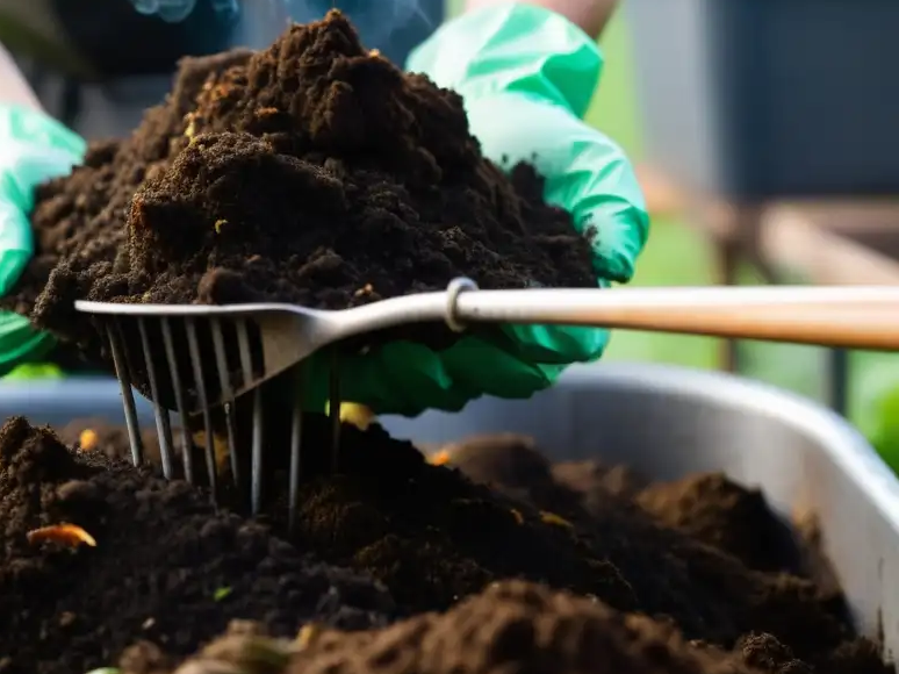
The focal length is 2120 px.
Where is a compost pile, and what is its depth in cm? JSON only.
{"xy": [293, 193], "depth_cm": 104.8}
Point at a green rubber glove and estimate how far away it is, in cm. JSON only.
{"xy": [579, 173], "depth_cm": 122.4}
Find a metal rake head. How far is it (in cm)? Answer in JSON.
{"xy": [213, 388], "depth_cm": 104.4}
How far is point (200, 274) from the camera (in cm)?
103.2
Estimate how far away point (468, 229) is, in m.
1.08
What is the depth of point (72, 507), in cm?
99.6
